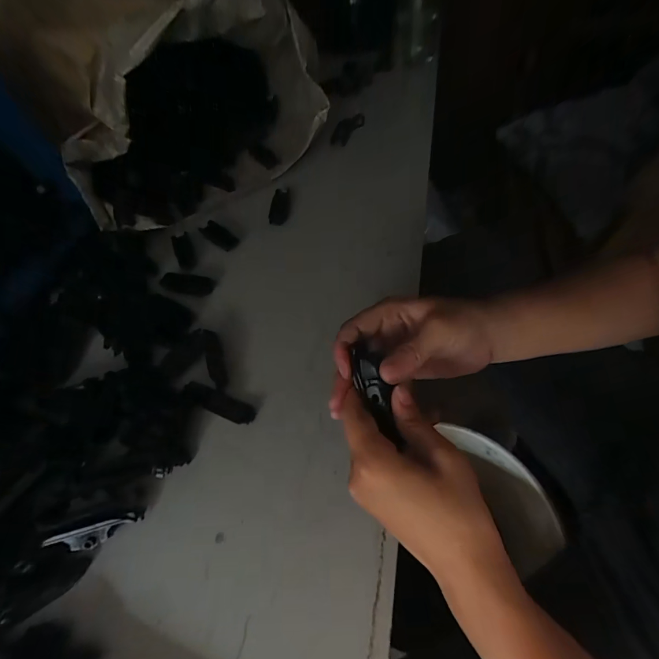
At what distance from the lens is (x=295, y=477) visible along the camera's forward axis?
0.996 feet

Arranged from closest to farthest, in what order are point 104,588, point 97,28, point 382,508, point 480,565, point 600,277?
point 480,565 → point 382,508 → point 104,588 → point 600,277 → point 97,28

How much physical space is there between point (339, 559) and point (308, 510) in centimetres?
4.1

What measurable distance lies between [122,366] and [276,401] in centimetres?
16.8

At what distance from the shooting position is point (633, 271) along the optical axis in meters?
0.316

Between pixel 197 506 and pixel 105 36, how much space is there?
1.682 feet

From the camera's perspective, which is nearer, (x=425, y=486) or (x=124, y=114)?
(x=425, y=486)

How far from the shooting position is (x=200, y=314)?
1.336 feet

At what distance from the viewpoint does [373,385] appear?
0.797 ft

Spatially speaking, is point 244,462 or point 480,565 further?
point 244,462

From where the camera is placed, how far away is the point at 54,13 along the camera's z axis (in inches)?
16.21

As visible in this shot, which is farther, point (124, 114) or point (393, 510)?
point (124, 114)

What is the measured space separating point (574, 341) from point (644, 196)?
386mm

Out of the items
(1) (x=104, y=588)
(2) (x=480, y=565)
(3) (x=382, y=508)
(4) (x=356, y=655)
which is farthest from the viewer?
(1) (x=104, y=588)

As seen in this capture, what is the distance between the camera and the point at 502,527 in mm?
609

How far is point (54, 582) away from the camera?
0.276m

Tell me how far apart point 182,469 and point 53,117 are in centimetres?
52.4

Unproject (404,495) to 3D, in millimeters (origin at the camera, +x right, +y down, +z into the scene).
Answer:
(41, 90, 199)

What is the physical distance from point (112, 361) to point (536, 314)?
400 millimetres

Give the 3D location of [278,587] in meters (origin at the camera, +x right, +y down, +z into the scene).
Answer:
(-0.037, 0.186, 0.265)

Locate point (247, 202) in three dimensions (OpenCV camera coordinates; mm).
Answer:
(-117, -181, 523)

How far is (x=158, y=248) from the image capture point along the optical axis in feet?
1.542

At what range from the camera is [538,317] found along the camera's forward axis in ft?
0.961
